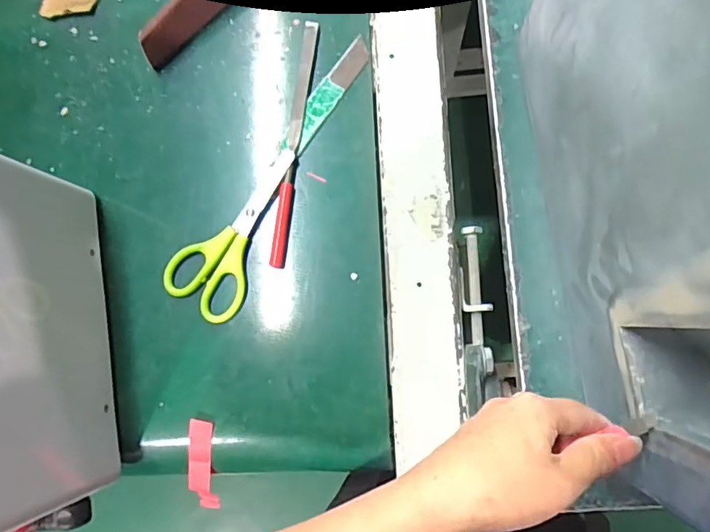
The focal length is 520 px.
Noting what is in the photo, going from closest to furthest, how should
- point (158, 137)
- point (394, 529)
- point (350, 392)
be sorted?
point (394, 529)
point (350, 392)
point (158, 137)

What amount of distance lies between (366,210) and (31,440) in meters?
0.245

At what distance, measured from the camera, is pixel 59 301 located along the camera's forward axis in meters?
0.324

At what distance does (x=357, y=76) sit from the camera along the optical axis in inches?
15.27

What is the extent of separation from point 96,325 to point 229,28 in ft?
0.787

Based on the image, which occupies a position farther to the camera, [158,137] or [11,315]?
[158,137]

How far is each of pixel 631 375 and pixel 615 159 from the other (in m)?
0.115

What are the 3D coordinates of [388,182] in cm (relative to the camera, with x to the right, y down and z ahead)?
(2.4, -5.9, 36.9)

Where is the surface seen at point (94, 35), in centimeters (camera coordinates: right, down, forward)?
(-20.4, -18.0, 41.0)

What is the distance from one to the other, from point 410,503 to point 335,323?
0.540ft

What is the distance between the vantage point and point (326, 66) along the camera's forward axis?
387 millimetres

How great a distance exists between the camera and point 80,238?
1.165 feet

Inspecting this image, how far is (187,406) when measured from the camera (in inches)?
14.55

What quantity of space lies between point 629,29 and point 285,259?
0.245 m

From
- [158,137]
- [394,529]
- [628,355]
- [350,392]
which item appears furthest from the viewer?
[158,137]

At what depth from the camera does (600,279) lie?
29.8 centimetres

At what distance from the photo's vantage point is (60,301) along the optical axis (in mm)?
325

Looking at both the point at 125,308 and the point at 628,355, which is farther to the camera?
the point at 125,308

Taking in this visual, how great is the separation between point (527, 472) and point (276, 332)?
198 millimetres

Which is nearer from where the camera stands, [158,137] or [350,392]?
[350,392]

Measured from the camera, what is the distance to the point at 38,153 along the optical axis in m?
0.405

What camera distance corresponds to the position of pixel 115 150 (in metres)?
0.402

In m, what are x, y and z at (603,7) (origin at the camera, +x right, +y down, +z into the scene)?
(0.116, -0.121, 0.245)
